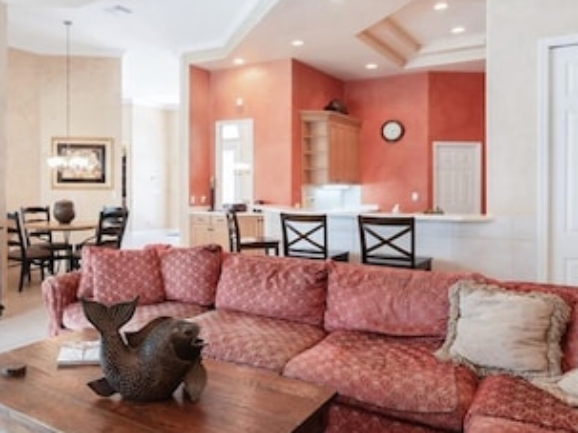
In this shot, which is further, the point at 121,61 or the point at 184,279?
the point at 121,61

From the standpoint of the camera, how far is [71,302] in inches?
140

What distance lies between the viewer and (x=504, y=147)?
4.57 meters

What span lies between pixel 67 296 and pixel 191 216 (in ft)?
14.6

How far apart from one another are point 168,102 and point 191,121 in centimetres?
555

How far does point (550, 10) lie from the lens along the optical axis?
174 inches

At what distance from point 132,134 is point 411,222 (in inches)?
384

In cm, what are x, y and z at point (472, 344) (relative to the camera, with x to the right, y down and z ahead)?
(81, 60, 275)

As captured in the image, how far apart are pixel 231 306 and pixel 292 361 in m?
0.91

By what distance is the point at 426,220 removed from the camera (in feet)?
15.4

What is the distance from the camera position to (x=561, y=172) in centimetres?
444

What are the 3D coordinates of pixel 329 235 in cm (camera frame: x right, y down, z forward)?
(31, 18, 512)

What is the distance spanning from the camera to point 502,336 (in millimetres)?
2715

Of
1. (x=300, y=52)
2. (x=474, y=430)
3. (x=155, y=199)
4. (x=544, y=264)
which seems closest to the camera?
(x=474, y=430)

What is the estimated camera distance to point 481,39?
860cm

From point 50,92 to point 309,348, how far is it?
665 cm

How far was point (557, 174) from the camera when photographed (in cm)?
445

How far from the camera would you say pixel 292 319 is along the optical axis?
334cm

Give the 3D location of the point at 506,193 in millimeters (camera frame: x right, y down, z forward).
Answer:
(1561, -160, 4552)

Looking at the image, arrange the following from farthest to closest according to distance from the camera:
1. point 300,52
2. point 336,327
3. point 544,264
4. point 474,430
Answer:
point 300,52 → point 544,264 → point 336,327 → point 474,430

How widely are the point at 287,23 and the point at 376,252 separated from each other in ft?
9.79

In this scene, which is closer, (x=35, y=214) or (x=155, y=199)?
(x=35, y=214)

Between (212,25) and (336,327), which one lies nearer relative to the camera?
(336,327)
